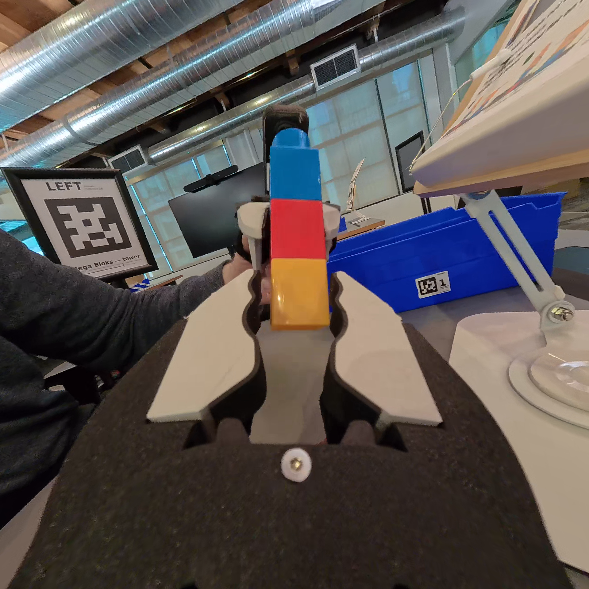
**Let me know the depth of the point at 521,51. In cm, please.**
Around 17.1 centimetres

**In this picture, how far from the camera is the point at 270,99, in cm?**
Around 387.5 centimetres

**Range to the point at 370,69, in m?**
Around 3.775 metres

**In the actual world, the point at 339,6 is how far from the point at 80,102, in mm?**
Around 3324 millimetres

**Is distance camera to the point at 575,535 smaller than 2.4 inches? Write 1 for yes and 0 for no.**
0

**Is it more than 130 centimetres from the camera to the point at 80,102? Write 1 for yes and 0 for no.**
1

